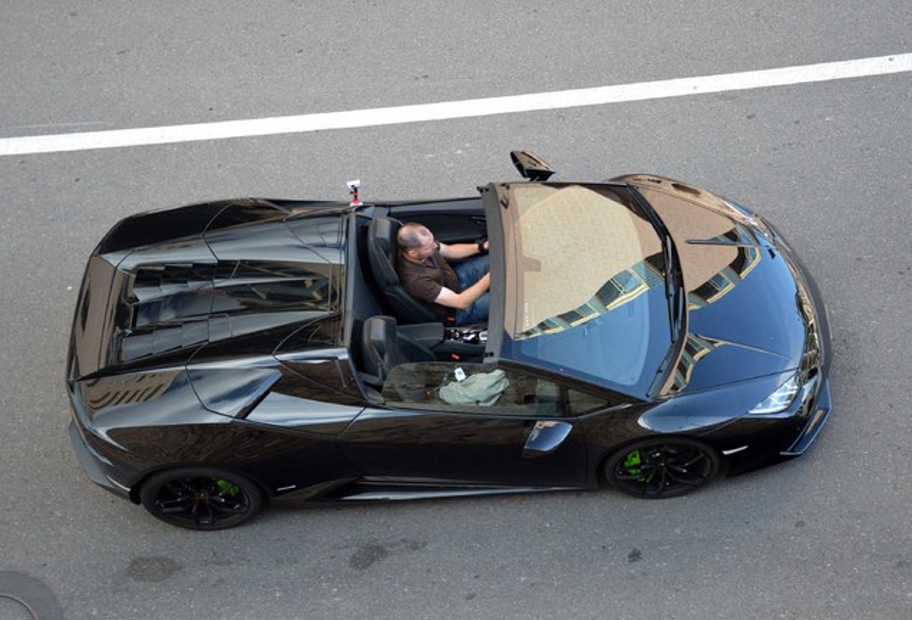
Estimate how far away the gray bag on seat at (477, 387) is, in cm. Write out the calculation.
Edge pixels: (438, 398), (509, 384)
True size ≈ 36.1 cm
Apparent size = √((509 - 438)² + (398 - 384)²) = 72 px
Focal length ≈ 1030 px
Depth = focal length · true size / apparent size = 1030 · 36.1 / 72 = 516.4 cm
